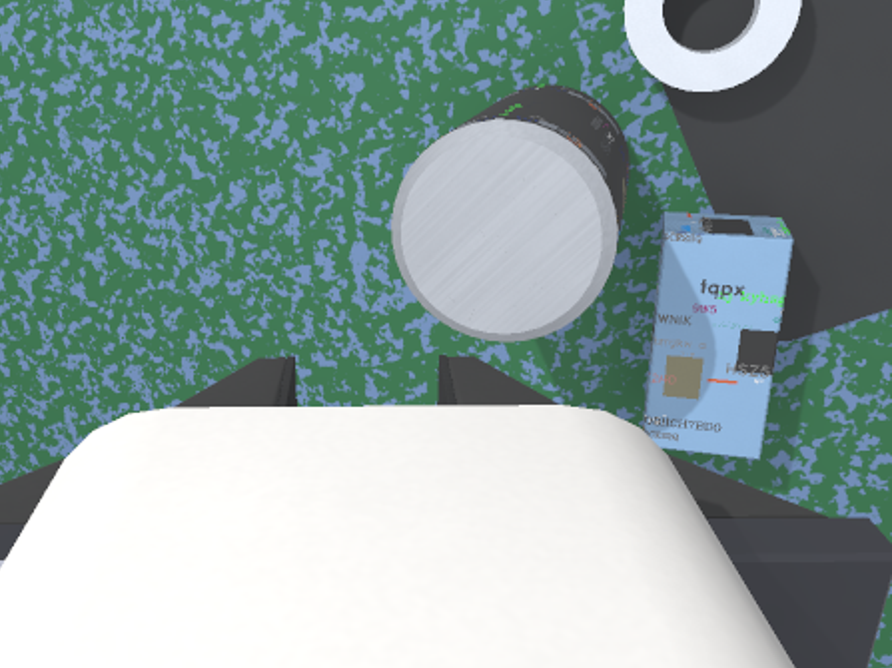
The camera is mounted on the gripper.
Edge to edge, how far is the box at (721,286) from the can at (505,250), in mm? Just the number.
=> 17
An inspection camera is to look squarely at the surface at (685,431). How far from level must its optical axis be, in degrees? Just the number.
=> 90
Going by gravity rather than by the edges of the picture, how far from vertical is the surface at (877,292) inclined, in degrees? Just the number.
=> 90
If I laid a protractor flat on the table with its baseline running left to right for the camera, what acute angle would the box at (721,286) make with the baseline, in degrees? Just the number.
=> 89
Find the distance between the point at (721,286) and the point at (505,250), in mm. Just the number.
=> 111
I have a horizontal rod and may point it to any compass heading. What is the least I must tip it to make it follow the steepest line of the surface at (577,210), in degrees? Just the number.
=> 0
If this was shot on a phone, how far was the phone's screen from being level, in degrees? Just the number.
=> 23
